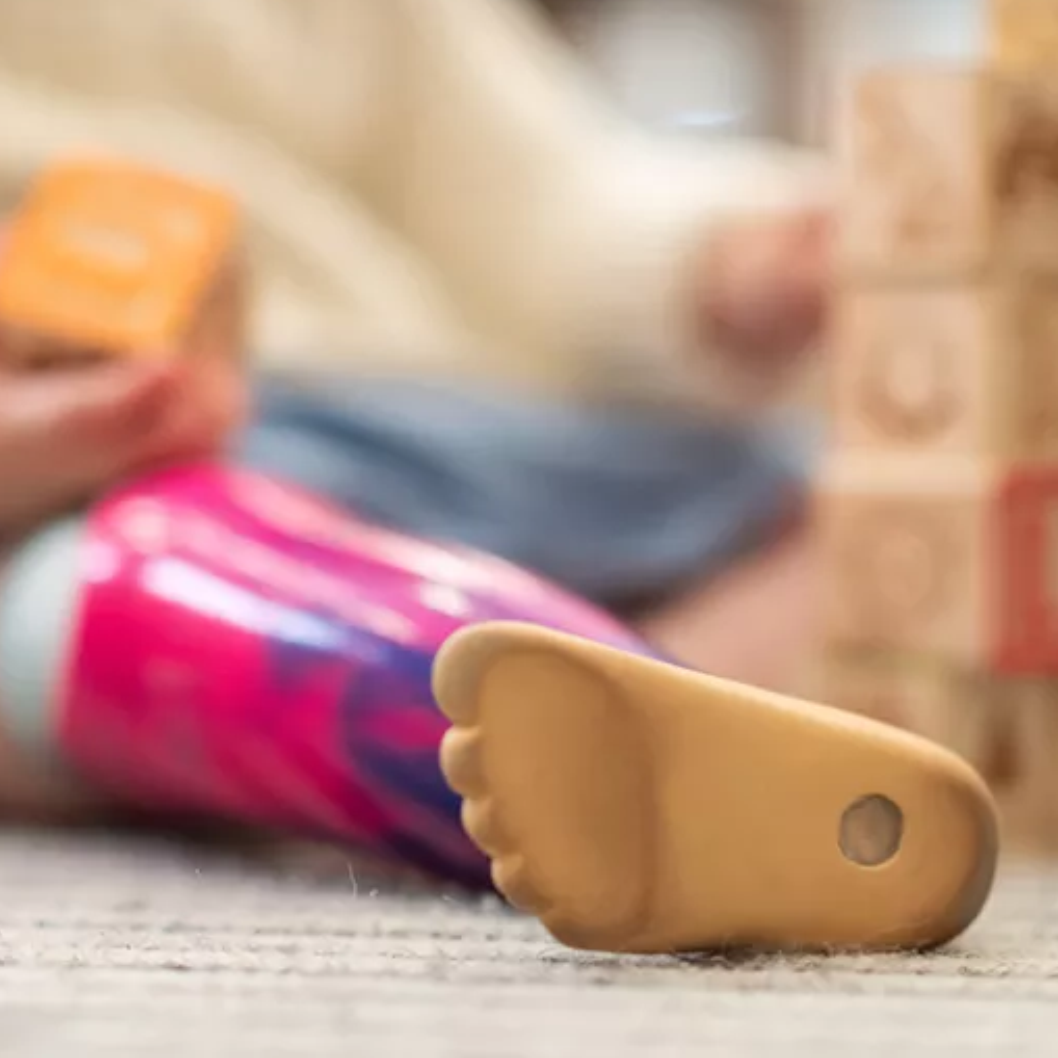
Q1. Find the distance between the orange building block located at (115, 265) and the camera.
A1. Roughly 1027 mm from the viewpoint.

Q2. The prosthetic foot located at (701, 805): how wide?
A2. Maybe 58 mm.

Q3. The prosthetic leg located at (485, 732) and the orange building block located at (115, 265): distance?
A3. Approximately 305 mm.

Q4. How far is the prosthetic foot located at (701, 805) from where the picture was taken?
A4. Its depth is about 775 mm.

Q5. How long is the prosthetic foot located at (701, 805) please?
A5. Estimated 118 mm.

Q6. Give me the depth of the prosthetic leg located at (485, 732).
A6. It's roughly 760 mm from the lens.

